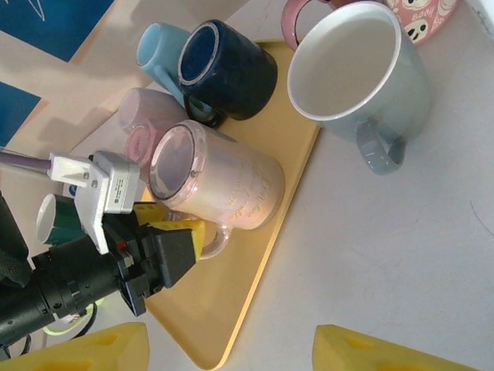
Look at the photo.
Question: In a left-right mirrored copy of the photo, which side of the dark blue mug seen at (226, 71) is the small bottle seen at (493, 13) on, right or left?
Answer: left

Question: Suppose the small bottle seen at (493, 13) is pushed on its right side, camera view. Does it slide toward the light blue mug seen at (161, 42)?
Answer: yes

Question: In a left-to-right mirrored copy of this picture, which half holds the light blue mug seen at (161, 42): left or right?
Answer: right

